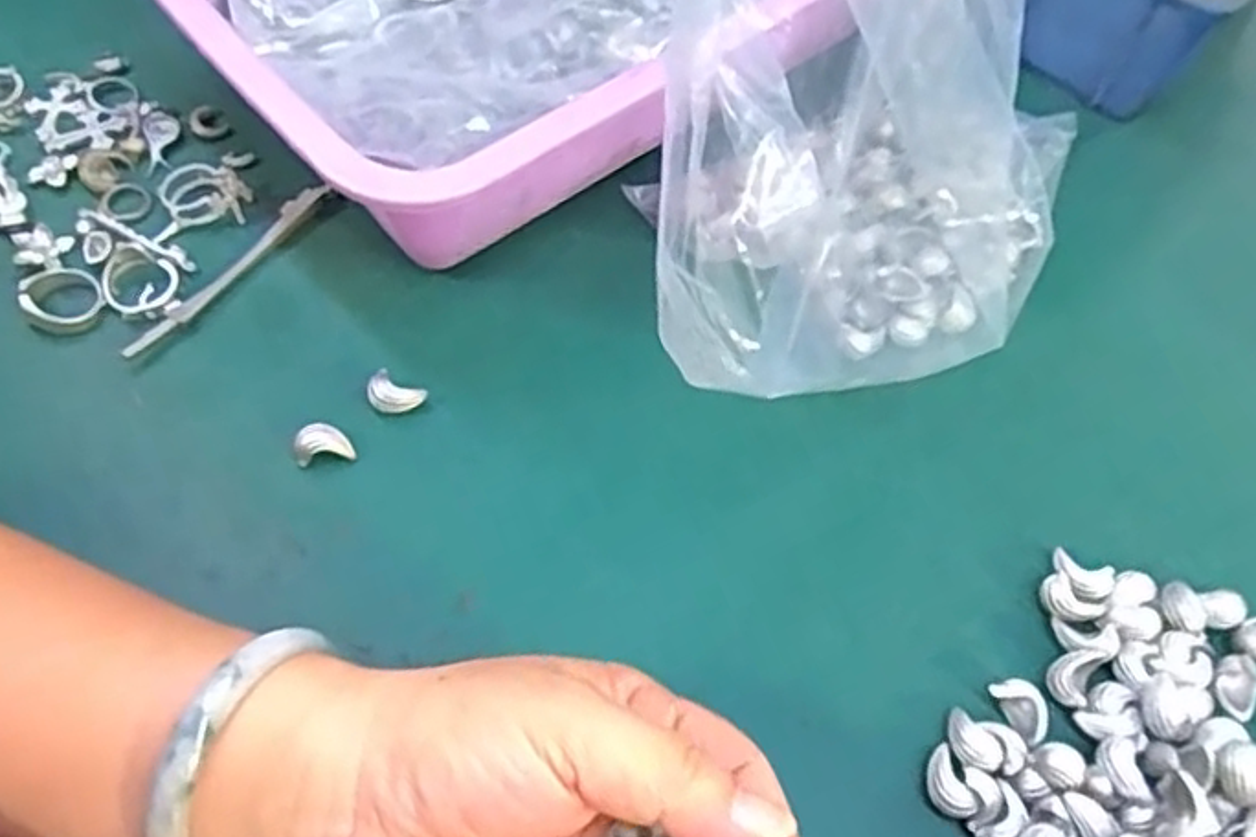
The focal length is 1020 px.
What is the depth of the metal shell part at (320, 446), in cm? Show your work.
Edges: (292, 449), (356, 449)
Actual size ≈ 2.1 cm
Size in the image = 356 − 292 = 64 px
Distance = focal length × actual size / size in the image = 1020 × 2.1 / 64 = 33.5 cm
